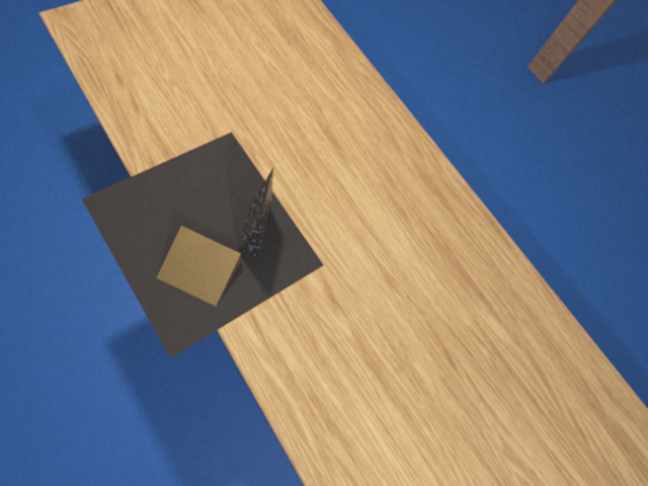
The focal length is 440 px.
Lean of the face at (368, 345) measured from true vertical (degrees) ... 90°
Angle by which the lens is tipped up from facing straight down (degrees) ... 24°
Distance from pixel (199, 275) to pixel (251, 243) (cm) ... 13.3 centimetres
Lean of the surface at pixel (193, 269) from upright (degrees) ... 67°
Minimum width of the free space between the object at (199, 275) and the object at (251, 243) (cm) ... 1.5 centimetres
